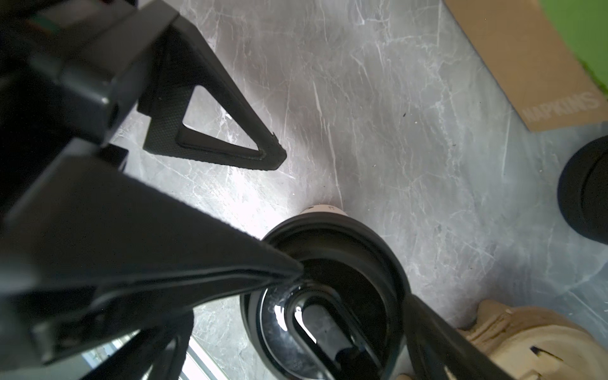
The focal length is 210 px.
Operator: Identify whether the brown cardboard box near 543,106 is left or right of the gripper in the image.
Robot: right
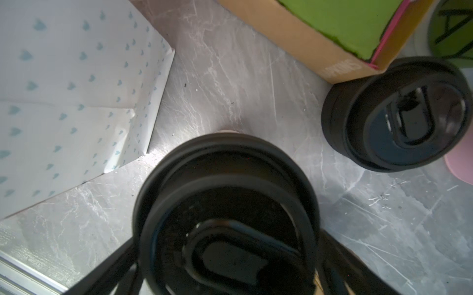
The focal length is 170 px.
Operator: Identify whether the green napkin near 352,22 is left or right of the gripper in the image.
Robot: right
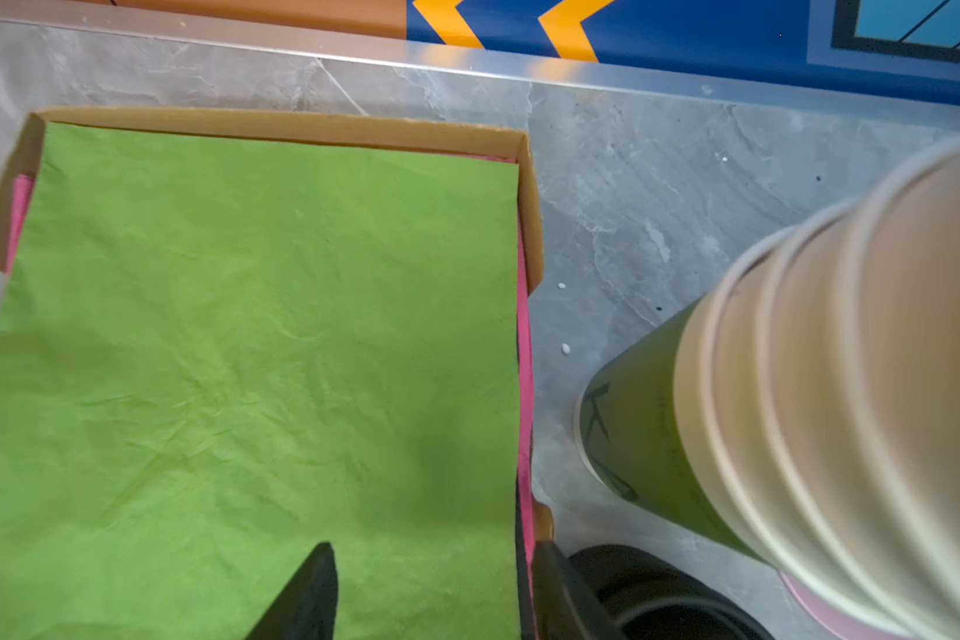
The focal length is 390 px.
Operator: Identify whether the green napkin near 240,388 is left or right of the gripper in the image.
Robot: left
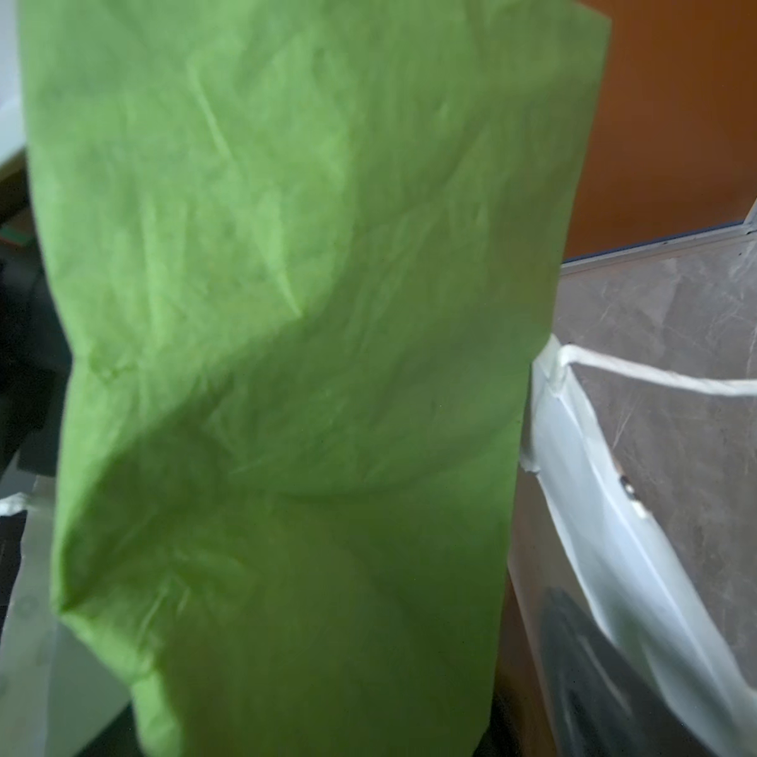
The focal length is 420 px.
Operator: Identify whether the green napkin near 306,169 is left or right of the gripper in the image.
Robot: left
